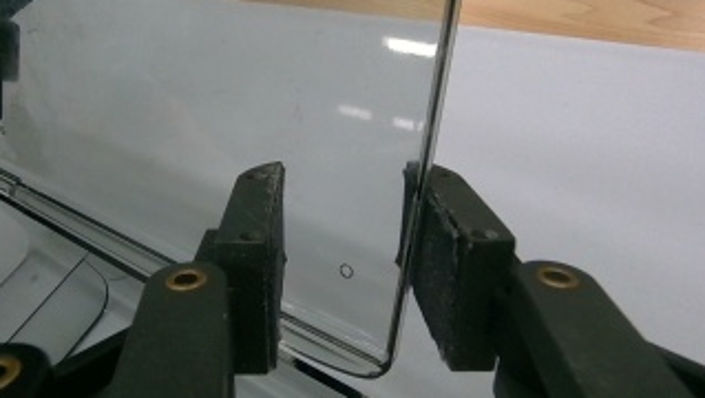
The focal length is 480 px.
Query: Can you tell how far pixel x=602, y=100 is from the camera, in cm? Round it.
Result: roughly 20 centimeters
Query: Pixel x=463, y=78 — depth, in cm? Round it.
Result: roughly 23 centimeters
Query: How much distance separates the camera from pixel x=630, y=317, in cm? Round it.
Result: roughly 14 centimeters
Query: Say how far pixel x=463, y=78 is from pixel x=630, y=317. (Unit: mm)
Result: roughly 126 millimeters
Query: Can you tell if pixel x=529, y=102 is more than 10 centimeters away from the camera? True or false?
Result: true
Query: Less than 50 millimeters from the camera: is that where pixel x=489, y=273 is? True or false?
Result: false
